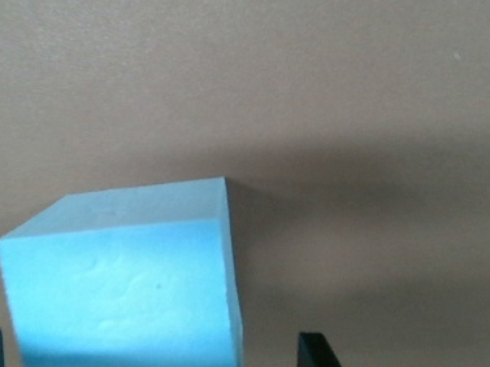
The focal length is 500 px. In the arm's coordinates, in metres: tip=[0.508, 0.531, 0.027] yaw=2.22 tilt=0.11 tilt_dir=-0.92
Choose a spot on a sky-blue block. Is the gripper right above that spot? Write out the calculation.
Sky-blue block: pixel (121, 302)
Where the gripper would land: (154, 342)
Offset right in the image ≈ -0.003 m
Offset up in the image ≈ 0.027 m
Image right, in the arm's axes = (cos(yaw), sin(yaw)) = (cos(2.22), sin(2.22)) = (-0.605, 0.797)
Image up, in the arm's axes = (-sin(yaw), cos(yaw)) = (-0.797, -0.605)
Move = offset right × image right + offset up × image up = -0.003 × (-0.605, 0.797) + 0.027 × (-0.797, -0.605) = (-0.020, -0.019) m
Goal = tip + move = (0.508, 0.531) + (-0.020, -0.019) = (0.488, 0.512) m
Length of the move = √((-0.020)² + (-0.019)²) = 0.028 m
Lined up (within 0.02 m)? 0.028 ≥ 0.02, so no
